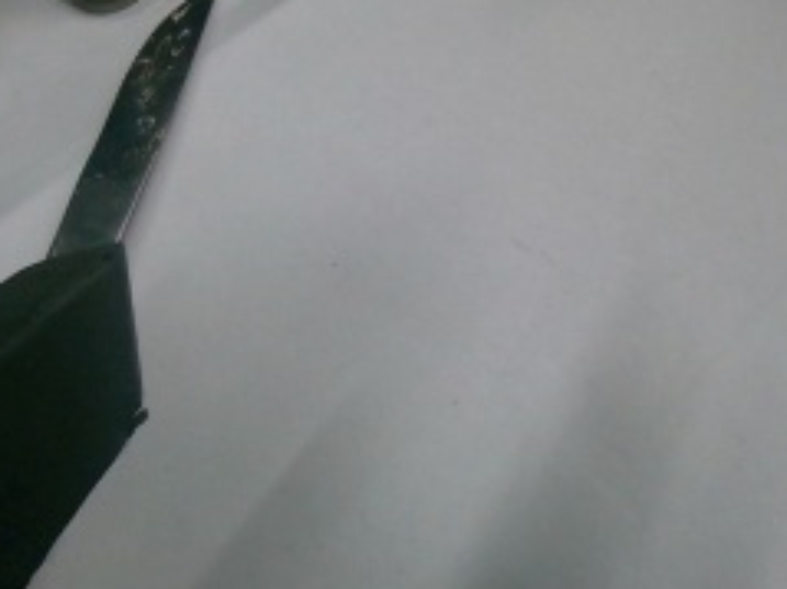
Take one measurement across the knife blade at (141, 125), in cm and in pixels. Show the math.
Physical span ≈ 1.5 cm
Edges: (108, 111), (163, 135)
Span in pixels = sqrt((163 - 108)^2 + (135 - 111)^2) = 60 px
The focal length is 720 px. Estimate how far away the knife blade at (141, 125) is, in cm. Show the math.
Distance from the camera = focal length * physical span / span in pixels = 720 * 1.5 / 60 = 18.0 cm
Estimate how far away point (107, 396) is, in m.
0.08
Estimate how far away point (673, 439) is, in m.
0.14
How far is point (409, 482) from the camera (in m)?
0.13
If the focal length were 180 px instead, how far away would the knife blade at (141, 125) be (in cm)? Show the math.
Distance from the camera = focal length * physical span / span in pixels = 180 * 1.5 / 60 = 4.5 cm
